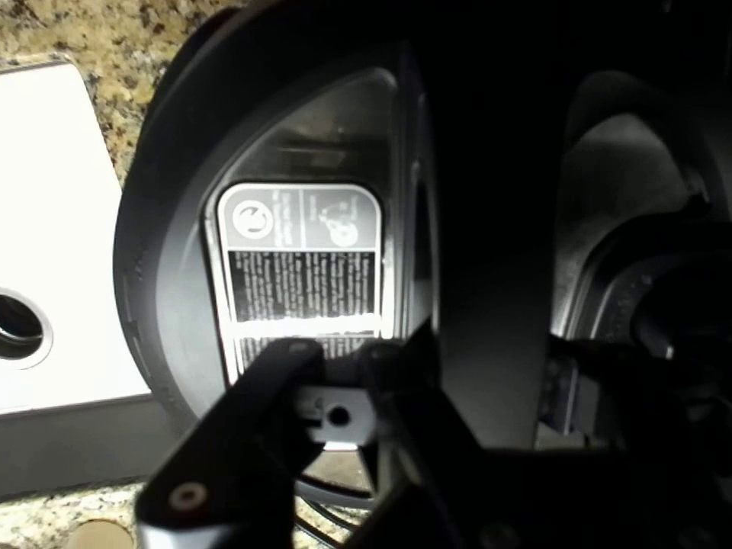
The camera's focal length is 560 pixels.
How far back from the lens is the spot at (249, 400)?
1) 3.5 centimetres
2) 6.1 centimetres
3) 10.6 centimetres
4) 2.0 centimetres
3

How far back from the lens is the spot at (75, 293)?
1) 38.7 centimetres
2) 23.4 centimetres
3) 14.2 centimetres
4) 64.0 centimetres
4

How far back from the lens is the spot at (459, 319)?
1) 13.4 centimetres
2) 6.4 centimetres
1

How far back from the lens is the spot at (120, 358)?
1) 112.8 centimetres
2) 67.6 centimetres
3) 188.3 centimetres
2

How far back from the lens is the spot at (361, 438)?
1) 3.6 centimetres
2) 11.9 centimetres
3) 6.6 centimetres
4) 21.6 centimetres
2

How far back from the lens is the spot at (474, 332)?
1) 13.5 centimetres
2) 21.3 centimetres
1

